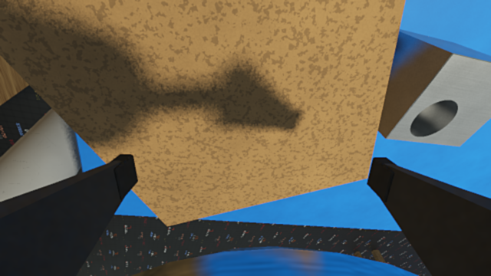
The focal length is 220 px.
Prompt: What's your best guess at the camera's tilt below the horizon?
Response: 50 degrees

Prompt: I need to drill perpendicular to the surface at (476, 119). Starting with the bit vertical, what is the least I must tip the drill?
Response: 0 degrees

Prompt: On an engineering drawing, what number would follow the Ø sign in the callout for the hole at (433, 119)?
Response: 3 centimeters

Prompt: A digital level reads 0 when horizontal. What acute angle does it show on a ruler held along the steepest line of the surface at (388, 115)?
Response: 90 degrees

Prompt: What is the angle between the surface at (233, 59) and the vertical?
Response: 90 degrees

